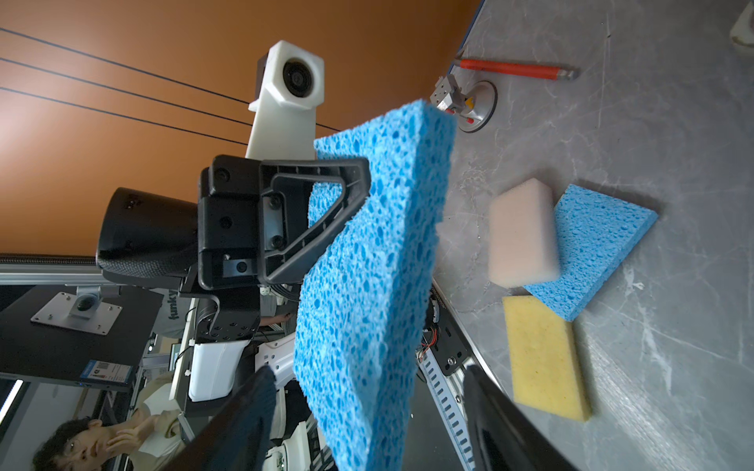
<question>how far away is the blue sponge at <601, 224> from the yellow sponge at <548, 385>
A. 0.17 m
B. 0.10 m</question>
<answer>A</answer>
<question>the yellow sponge at <548, 385>, width
A. 0.10 m
B. 0.07 m</question>
<answer>B</answer>
